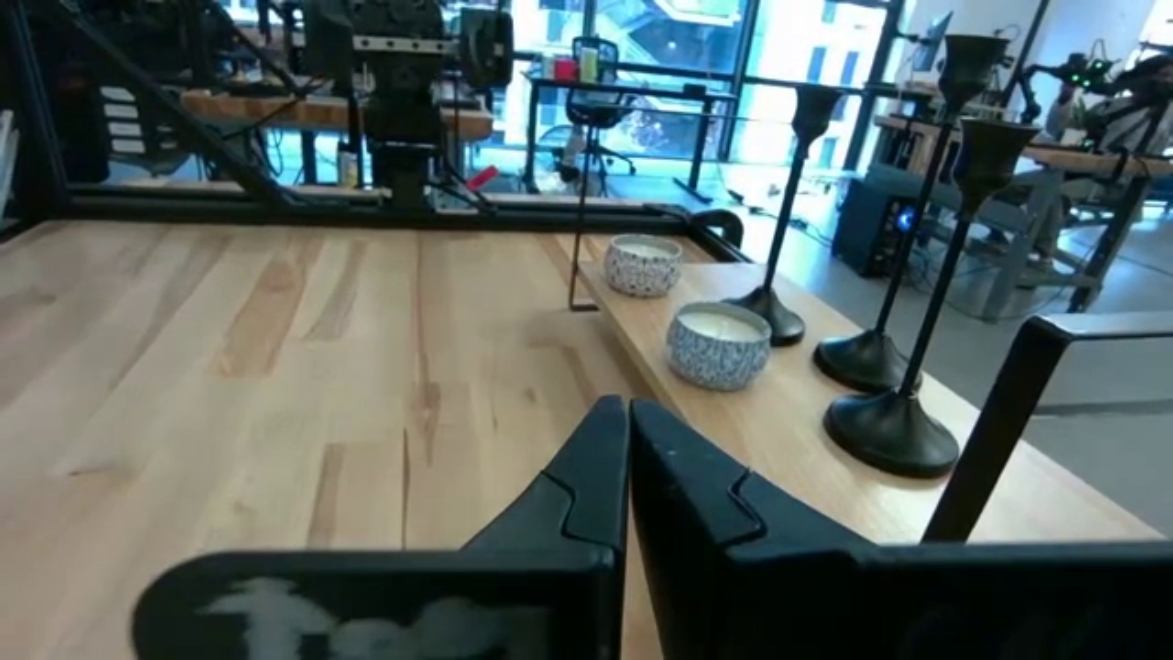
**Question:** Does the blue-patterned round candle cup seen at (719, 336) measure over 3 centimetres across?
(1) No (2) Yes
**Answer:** 2

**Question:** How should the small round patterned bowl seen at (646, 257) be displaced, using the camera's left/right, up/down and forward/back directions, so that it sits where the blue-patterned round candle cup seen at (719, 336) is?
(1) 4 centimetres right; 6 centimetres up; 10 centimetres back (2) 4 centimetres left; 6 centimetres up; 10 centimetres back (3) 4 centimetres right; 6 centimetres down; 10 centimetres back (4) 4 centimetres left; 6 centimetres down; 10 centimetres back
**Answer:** 3

